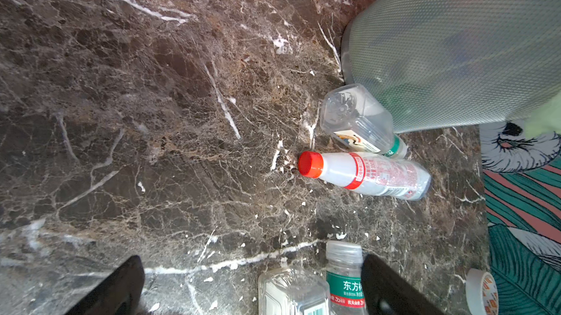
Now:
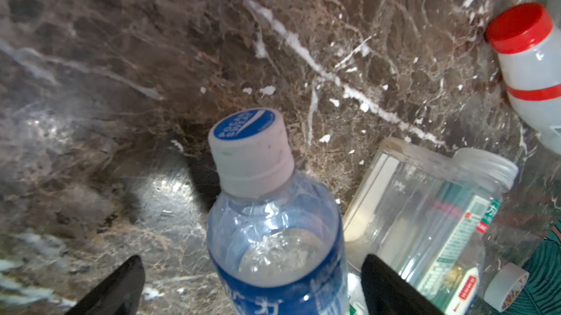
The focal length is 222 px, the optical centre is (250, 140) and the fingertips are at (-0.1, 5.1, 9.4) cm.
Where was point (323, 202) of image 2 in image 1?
out of view
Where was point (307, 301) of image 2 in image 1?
out of view
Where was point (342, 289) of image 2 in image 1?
out of view
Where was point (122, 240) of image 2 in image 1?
out of view
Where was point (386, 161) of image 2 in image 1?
[272, 287]
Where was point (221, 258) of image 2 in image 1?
out of view
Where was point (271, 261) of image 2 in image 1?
out of view
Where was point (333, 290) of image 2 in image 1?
out of view
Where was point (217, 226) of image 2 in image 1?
out of view
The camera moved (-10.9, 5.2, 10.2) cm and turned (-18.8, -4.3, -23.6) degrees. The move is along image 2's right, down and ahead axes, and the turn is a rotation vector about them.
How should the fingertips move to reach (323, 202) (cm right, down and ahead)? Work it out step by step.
In image 1: out of view, so can't triangulate
Depth by eye ≈ 9.2 cm
Right of the camera ≈ 3.1 cm
Down from the camera ≈ 2.4 cm
From the fingertips = (right, down, depth) - fingertips = (3.1, 2.4, 9.2) - (-0.1, 5.1, 9.4) = (3.2, -2.7, -0.2) cm
Between the fingers? no
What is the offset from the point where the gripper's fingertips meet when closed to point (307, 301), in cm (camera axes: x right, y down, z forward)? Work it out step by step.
In image 1: out of view, so can't triangulate
Depth by eye ≈ 8.3 cm
Right of the camera ≈ 2.2 cm
Down from the camera ≈ 5.6 cm
From the fingertips = (right, down, depth) - fingertips = (2.2, 5.6, 8.3) - (-0.1, 5.1, 9.4) = (2.3, 0.5, -1.1) cm
Between the fingers? maybe
